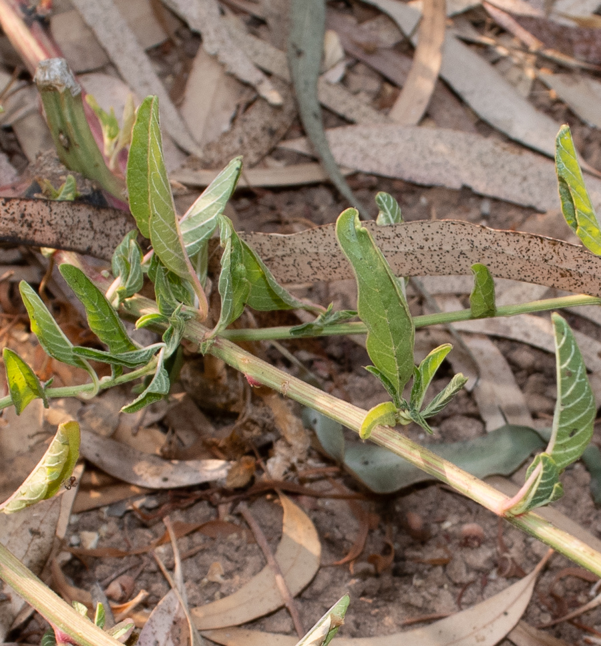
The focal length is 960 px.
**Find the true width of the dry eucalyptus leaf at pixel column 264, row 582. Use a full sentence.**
The real-world width of the dry eucalyptus leaf at pixel column 264, row 582 is close to 11 millimeters.

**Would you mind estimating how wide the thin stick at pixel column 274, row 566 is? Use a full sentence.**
The width across the thin stick at pixel column 274, row 566 works out to 2 millimeters.

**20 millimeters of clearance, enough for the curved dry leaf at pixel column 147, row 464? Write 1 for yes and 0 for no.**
1

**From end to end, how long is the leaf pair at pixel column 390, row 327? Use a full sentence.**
The true length of the leaf pair at pixel column 390, row 327, not its pixel size, is 48 millimeters.

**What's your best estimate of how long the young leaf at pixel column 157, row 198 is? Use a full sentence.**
Taking its longest dimension, the young leaf at pixel column 157, row 198 measures about 48 millimeters.

